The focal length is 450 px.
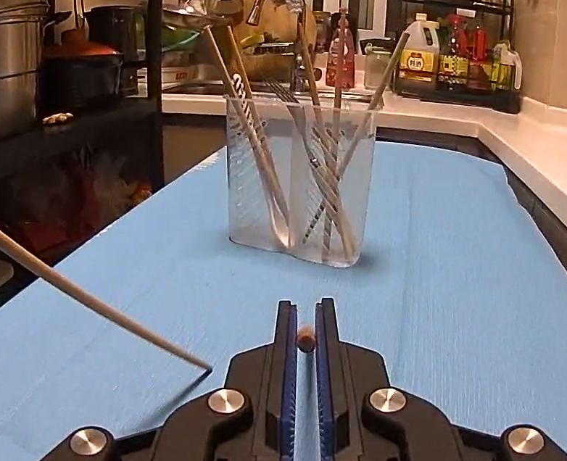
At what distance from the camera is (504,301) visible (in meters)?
0.373

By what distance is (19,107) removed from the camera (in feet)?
2.224

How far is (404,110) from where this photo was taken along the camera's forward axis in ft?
3.537

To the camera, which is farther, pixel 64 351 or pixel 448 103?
pixel 448 103

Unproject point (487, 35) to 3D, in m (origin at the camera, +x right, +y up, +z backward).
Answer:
(0.693, 0.662, -1.300)

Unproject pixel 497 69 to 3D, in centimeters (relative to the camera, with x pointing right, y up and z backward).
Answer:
(69.7, 52.4, -127.0)

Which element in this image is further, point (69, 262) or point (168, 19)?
point (168, 19)

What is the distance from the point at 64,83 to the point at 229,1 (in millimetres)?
830

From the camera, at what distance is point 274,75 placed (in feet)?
4.884

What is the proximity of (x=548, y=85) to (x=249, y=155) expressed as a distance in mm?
990

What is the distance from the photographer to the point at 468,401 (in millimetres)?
261

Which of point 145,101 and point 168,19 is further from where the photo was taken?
point 168,19

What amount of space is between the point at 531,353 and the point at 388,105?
0.937 m

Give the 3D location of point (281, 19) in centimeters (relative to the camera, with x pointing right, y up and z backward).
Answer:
(-1.1, 66.7, -130.6)

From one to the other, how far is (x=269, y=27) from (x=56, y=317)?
4.007 ft

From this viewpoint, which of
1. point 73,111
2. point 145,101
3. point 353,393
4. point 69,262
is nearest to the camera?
point 353,393

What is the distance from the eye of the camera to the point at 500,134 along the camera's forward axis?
844 millimetres

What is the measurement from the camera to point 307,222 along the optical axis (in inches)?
17.25

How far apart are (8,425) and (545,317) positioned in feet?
1.403

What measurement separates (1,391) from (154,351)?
11.8 centimetres

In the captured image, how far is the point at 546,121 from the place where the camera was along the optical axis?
40.45 inches

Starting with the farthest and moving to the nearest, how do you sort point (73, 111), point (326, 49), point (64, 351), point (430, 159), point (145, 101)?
point (326, 49) > point (145, 101) > point (73, 111) > point (430, 159) > point (64, 351)

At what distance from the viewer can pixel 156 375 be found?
0.283 m
